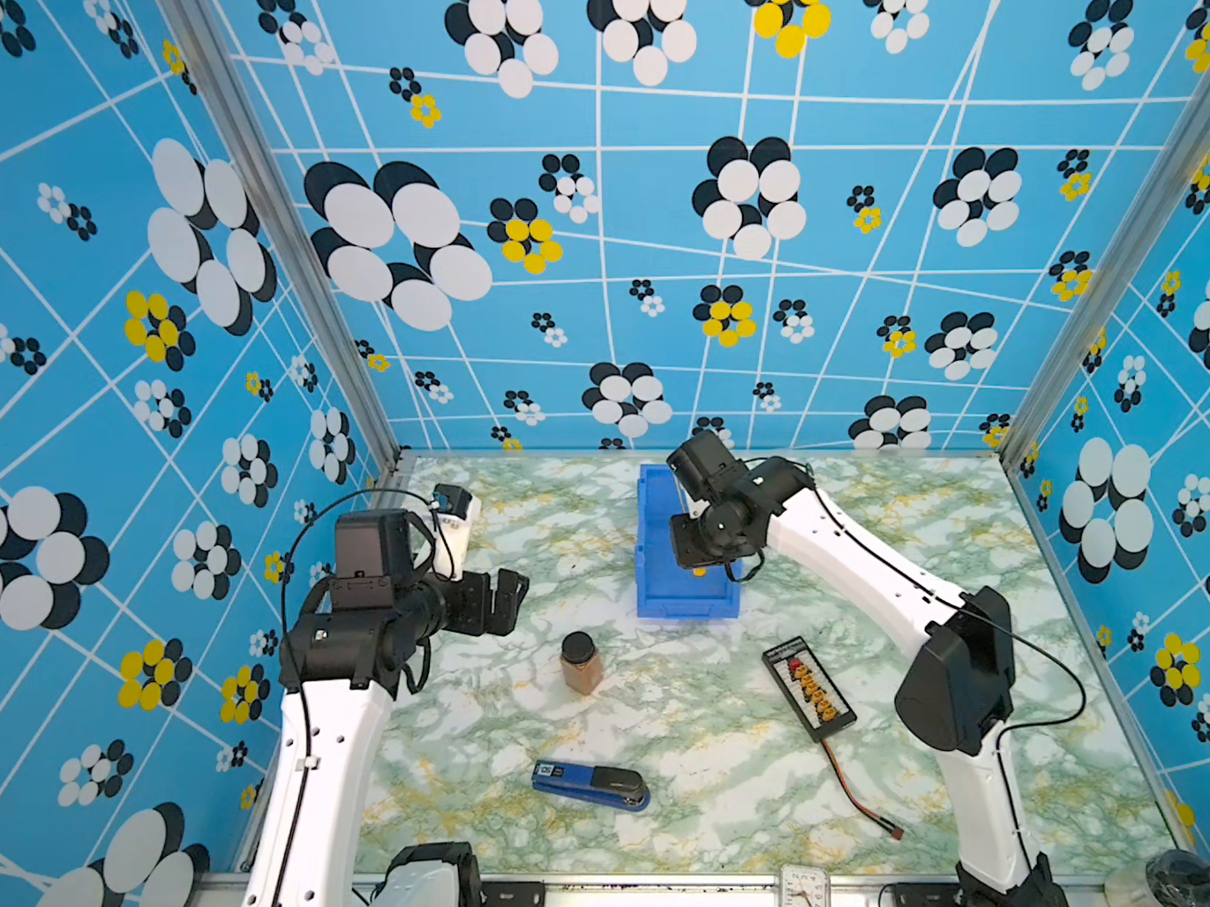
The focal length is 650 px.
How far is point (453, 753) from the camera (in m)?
0.88
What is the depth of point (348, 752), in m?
0.44
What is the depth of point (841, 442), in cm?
124.9
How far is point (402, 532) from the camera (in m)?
0.57
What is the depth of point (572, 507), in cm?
114.5
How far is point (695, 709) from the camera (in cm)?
91.3
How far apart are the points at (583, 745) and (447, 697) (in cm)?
21.3
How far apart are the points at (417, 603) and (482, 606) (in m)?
0.07
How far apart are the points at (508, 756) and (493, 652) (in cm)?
16.0
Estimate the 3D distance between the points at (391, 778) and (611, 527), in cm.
49.9
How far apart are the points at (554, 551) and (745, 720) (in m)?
0.41
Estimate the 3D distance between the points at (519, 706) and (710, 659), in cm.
28.2
